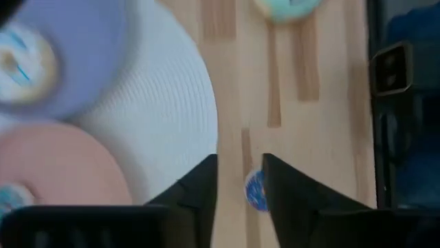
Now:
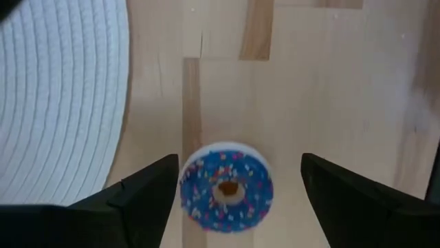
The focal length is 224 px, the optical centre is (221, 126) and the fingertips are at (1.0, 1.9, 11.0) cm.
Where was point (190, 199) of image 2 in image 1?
[251, 194]
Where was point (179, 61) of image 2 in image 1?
[239, 130]
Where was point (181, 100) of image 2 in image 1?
[241, 147]
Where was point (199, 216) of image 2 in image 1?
[257, 202]
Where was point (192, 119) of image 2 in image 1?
[247, 156]
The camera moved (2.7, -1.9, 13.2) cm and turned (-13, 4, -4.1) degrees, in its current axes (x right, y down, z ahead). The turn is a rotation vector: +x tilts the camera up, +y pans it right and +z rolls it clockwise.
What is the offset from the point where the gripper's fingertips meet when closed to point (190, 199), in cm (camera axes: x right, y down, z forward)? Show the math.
In image 1: (251, 194)
Lens distortion: small
Without the rotation = (251, 194) rotated by (13, -4, 4.1) degrees = (231, 142)
Disparity in y = 142 - 199 = -57 px
Pixels from centre = 142 - 126 = 16 px
Depth = (focal length × move down - pixels from centre × move ahead) / disparity = (224 × (-1.9) - 16 × 13.2) / (-57) = (-425.6 - 211.2) / (-57) = -636.8 / (-57) = 11.2 cm
Right of the camera = (x - centre x) × depth / focal length = (190 - 221) × 11.2 / 224 = -1.6 cm
Down from the camera = (y - centre y) × depth / focal length = (199 - 126) × 11.2 / 224 = 3.6 cm
From the fingertips = (right, down, depth) - fingertips = (-1.6, 3.6, 11.2) - (1.0, 1.9, 11.0) = (-2.6, 1.7, 0.2) cm
Is that point where the fingertips would close? maybe
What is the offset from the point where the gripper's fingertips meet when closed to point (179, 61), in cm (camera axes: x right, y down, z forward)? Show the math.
In image 1: (239, 130)
Lens distortion: small
Without the rotation = (239, 130) rotated by (13, -4, 4.1) degrees = (225, 79)
Disparity in x = 225 - 179 = 46 px
Pixels from centre = 225 - 221 = 4 px
Depth = (focal length × move right - pixels from centre × move ahead) / disparity = (224 × 2.7 - 4 × 13.2) / 46 = (604.8 - 52.8) / 46 = 552 / 46 = 12.0 cm
Right of the camera = (x - centre x) × depth / focal length = (179 - 221) × 12.0 / 224 = -2.2 cm
Down from the camera = (y - centre y) × depth / focal length = (61 - 126) × 12.0 / 224 = -3.5 cm
From the fingertips = (right, down, depth) - fingertips = (-2.2, -3.5, 12.0) - (1.0, 1.9, 11.0) = (-3.2, -5.4, 1.0) cm
Is that point where the fingertips would close? no
